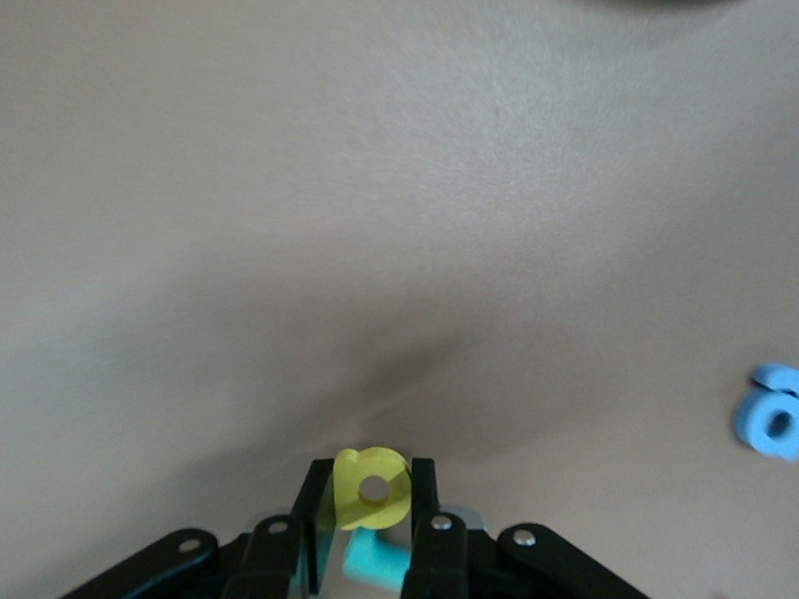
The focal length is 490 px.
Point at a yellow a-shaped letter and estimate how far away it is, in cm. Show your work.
Position in the image: (391, 506)
Opposite edges: (371, 447), (371, 529)
Size in pixels = 529 - 447 = 82 px
True size ≈ 2.6 cm
Depth = focal length * true size / size in pixels = 490 * 2.6 / 82 = 15.5 cm
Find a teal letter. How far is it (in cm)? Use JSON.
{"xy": [376, 558], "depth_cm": 17.9}
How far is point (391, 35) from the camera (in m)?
0.16
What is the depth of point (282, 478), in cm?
17.9
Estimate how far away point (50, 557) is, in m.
0.18
